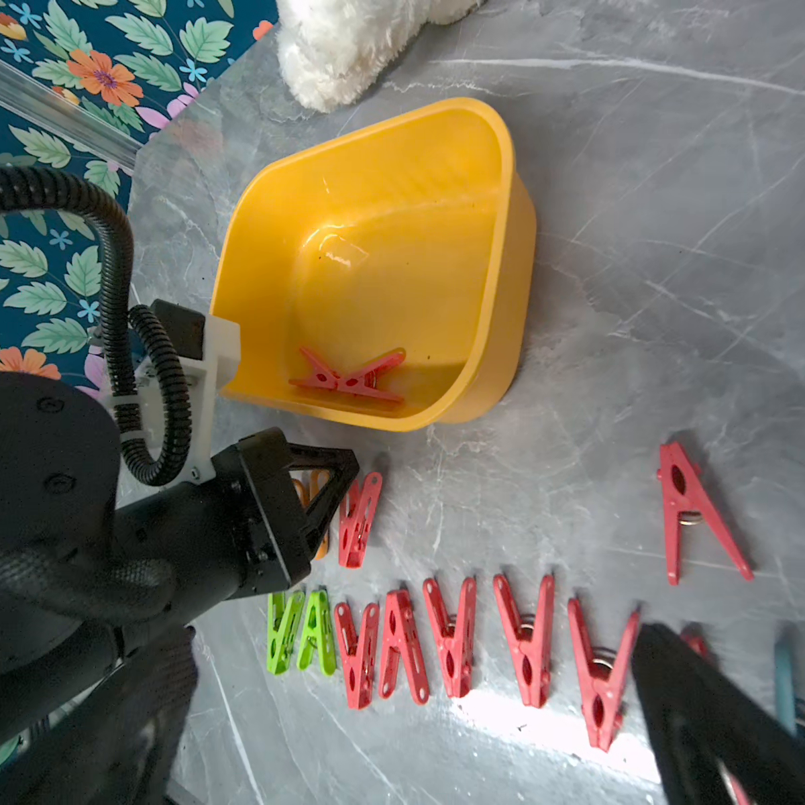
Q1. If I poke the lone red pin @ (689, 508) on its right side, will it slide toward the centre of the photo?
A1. yes

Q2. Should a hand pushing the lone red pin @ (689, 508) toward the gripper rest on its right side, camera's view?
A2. yes

